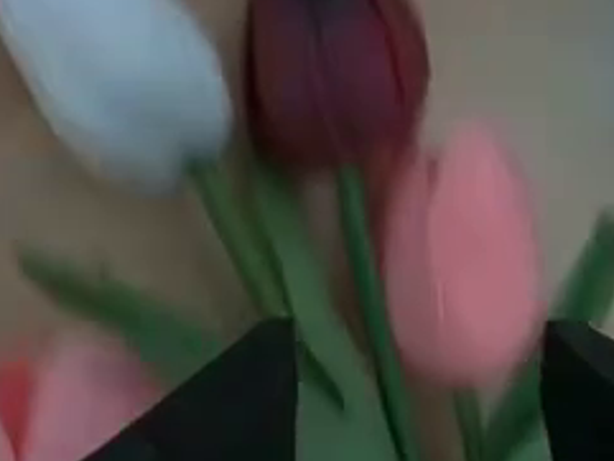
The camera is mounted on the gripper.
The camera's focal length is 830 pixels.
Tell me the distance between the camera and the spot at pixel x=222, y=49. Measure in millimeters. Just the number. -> 156
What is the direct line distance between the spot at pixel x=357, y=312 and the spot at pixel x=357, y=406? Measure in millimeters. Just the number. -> 18
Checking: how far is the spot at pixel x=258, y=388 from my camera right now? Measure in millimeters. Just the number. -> 84
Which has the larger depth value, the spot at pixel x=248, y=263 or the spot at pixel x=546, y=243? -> spot at pixel x=546, y=243
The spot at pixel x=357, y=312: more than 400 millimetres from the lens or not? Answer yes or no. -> No
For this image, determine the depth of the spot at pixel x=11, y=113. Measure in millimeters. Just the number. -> 144
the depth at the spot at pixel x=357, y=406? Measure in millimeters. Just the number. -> 153
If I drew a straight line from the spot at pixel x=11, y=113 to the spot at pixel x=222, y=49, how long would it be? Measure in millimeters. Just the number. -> 40
